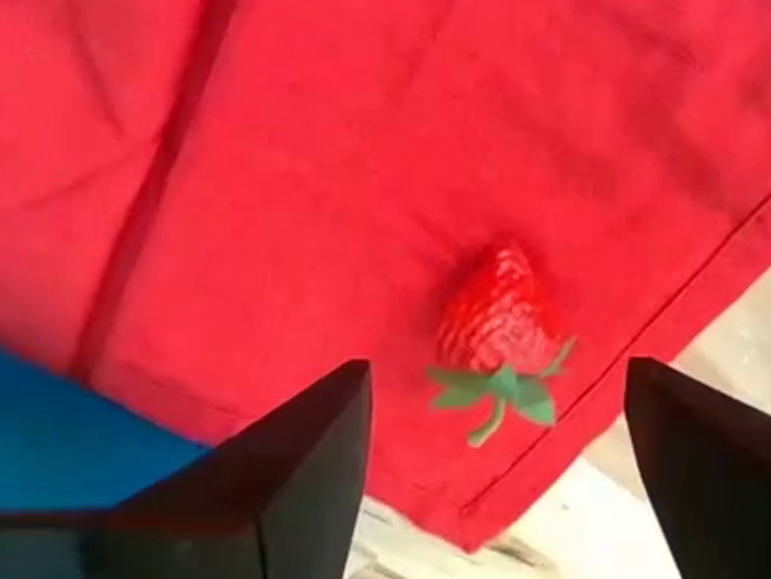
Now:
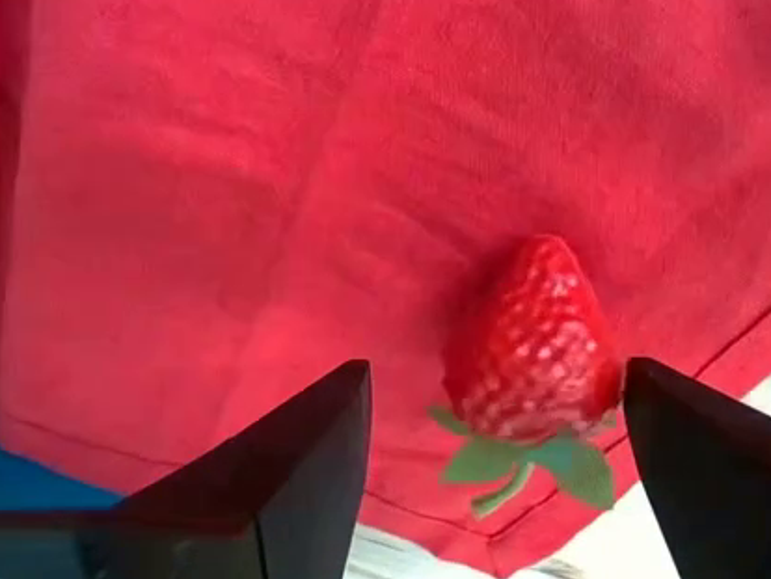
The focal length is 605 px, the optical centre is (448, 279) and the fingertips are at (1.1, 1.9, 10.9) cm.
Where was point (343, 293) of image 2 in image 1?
[365, 277]
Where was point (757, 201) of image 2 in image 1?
[645, 226]
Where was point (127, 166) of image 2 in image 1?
[243, 178]
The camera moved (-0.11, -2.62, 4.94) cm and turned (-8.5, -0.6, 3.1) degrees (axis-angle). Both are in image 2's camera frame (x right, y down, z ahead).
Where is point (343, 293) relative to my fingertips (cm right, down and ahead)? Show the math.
Match in image 1: (365, 277)
Lens distortion: small
With the camera's turn undone = (365, 277) rotated by (8.5, 0.6, -3.1) degrees = (368, 191)
Parallax in y = 191 - 293 = -102 px
Pixels from centre = 191 - 279 = -88 px
Depth = (focal length * move down - pixels from centre * move ahead) / parallax = (605 * (-2.62) - (-88) * 4.94) / (-102) = (-1585.1 - (-434.72)) / (-102) = -1150.38 / (-102) = 11.3 cm
Right of the camera = (x - centre x) * depth / focal length = (343 - 448) * 11.3 / 605 = -2.0 cm
Down from the camera = (y - centre y) * depth / focal length = (293 - 279) * 11.3 / 605 = 0.3 cm
Offset = (right, down, depth) - fingertips = (-2.0, 0.3, 11.3) - (1.1, 1.9, 10.9) = (-3.1, -1.6, 0.4) cm
Is that point where the fingertips would close? maybe
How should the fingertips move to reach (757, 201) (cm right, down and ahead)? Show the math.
Match in image 1: (645, 226)
Lens distortion: small
With the camera's turn undone = (645, 226) rotated by (8.5, 0.6, -3.1) degrees = (652, 122)
Parallax in x = 652 - 757 = -105 px
Pixels from centre = 652 - 448 = 204 px
Depth = (focal length * move right - pixels from centre * move ahead) / parallax = (605 * (-0.11) - 204 * 4.94) / (-105) = (-66.55 - 1007.76) / (-105) = -1074.31 / (-105) = 10.2 cm
Right of the camera = (x - centre x) * depth / focal length = (757 - 448) * 10.2 / 605 = 5.2 cm
Down from the camera = (y - centre y) * depth / focal length = (201 - 279) * 10.2 / 605 = -1.3 cm
Offset = (right, down, depth) - fingertips = (5.2, -1.3, 10.2) - (1.1, 1.9, 10.9) = (4.1, -3.2, -0.7) cm
Is that point where the fingertips would close? no
